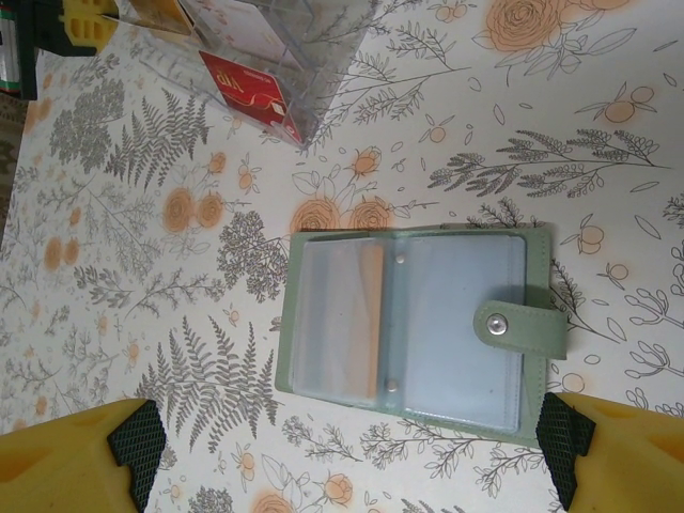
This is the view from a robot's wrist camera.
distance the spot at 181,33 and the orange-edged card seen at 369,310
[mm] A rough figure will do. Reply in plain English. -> Straight-line distance, the spot at 181,33 to the orange-edged card seen at 369,310: 245 mm.
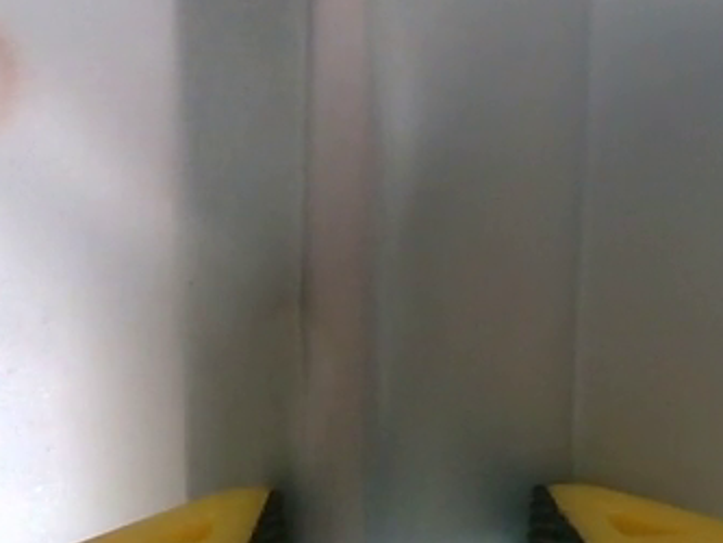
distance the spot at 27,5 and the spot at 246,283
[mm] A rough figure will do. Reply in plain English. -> Straight-line distance, the spot at 27,5 to the spot at 246,283: 34 mm.
